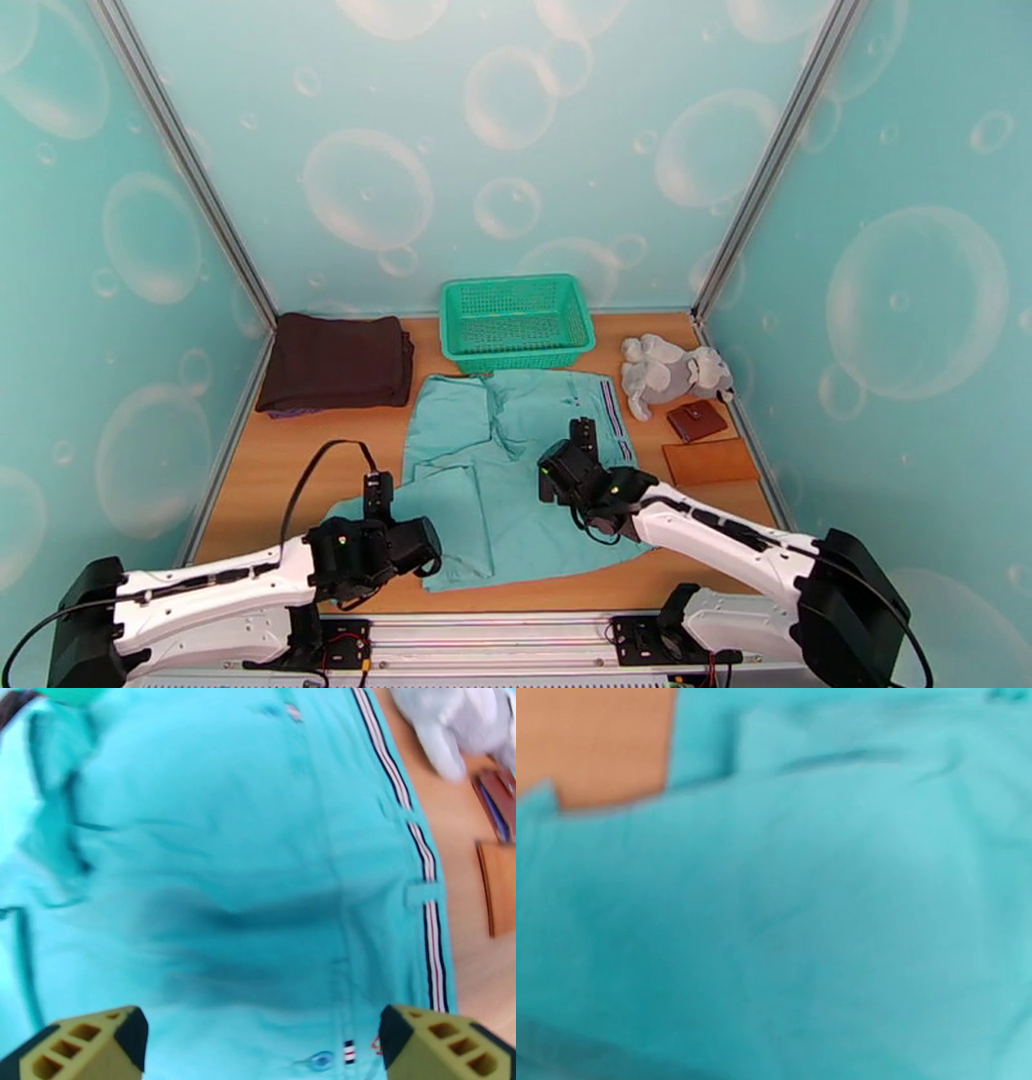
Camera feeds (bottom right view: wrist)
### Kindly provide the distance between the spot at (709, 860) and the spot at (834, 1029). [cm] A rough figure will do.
9 cm

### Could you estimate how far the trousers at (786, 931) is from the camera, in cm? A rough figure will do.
18 cm

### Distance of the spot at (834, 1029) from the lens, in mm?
179 mm

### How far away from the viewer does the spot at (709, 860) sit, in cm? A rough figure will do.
18 cm

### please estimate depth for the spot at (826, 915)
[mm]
188 mm

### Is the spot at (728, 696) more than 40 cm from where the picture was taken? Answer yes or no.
no

